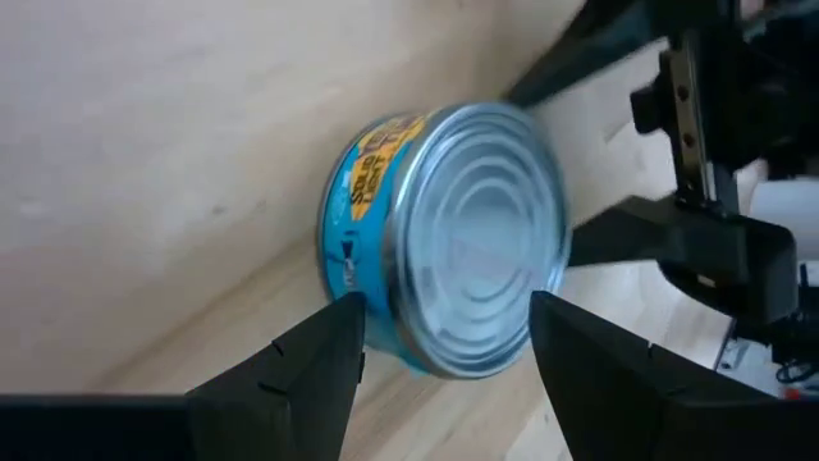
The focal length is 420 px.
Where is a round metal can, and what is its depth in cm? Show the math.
Pixel: (444, 229)
Endpoints: (423, 114), (465, 378)
Apparent size = sqrt((465 - 423)^2 + (378 - 114)^2) = 267 px
Actual size: about 7.3 cm
Distance = focal length * actual size / apparent size = 420 * 7.3 / 267 = 11.5 cm
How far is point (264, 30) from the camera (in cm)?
10.5
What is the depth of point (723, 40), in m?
0.152
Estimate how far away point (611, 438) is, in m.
0.072
